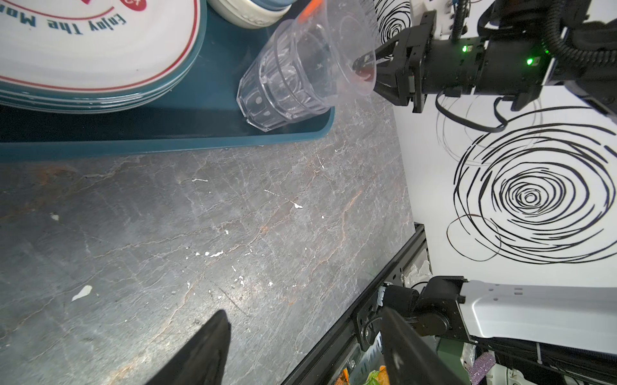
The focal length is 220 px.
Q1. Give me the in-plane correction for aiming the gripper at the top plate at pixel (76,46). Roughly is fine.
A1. Left by 152 millimetres; up by 107 millimetres

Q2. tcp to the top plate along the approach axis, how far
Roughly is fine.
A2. Around 112 millimetres

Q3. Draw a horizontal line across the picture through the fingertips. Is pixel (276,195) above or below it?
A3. Above

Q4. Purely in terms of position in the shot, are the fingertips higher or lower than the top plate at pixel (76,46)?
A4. Lower

